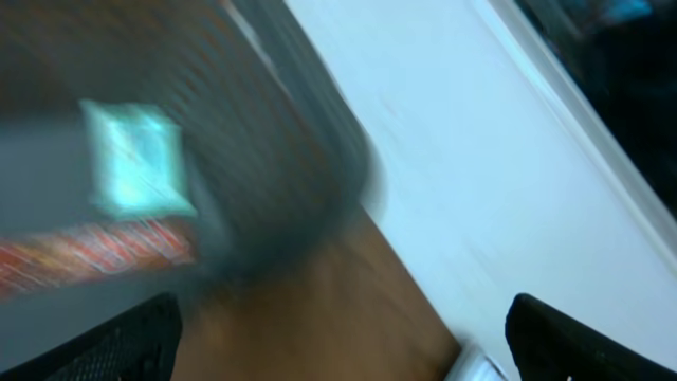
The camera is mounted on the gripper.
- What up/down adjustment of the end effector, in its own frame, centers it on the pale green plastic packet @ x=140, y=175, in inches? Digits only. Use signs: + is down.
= 3.4
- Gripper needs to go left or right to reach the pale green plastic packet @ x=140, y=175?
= left
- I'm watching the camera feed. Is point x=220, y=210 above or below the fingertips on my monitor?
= above
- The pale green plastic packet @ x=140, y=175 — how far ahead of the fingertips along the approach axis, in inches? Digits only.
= 11.7
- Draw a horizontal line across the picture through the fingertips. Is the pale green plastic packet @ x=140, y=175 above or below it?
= above
